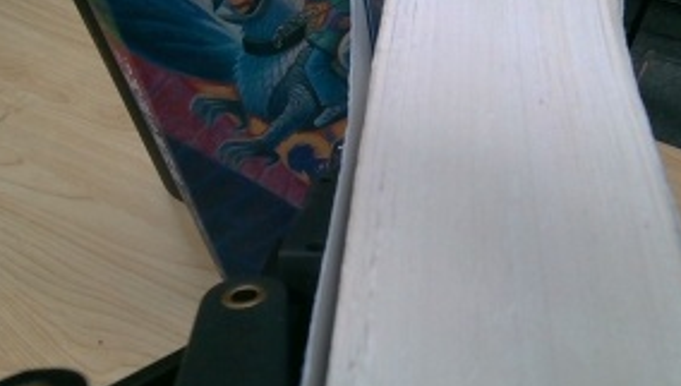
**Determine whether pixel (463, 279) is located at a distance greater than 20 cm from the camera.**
no

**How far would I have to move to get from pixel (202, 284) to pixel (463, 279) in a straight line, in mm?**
275

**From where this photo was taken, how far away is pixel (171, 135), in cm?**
24.7

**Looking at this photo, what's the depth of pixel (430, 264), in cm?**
6.6

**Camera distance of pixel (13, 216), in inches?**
14.0

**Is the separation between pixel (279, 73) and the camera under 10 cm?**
no

